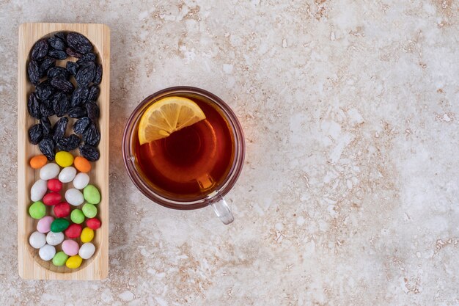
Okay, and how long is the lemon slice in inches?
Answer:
1.8
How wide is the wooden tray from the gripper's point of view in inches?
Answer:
2.7
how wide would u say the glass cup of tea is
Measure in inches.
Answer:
3.6
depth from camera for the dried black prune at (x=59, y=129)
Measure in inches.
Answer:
21.0
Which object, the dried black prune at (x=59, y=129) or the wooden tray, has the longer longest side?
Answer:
wooden tray
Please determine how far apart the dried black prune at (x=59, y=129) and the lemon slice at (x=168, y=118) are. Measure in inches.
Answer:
3.5
